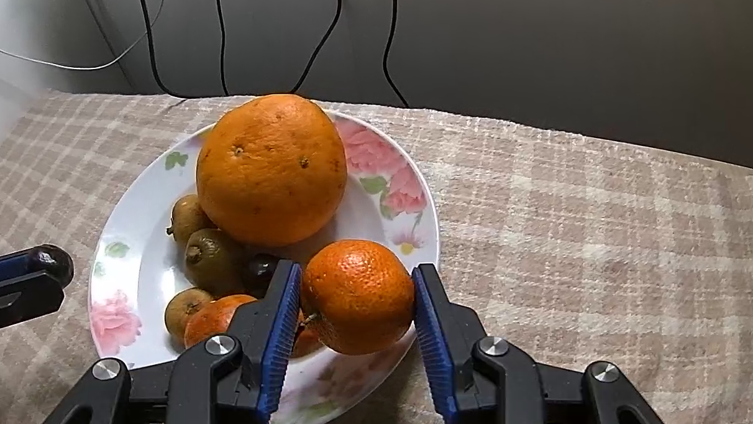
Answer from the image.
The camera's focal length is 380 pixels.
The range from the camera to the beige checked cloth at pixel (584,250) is 6.5 inches.
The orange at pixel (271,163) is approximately 2.7 inches in width.
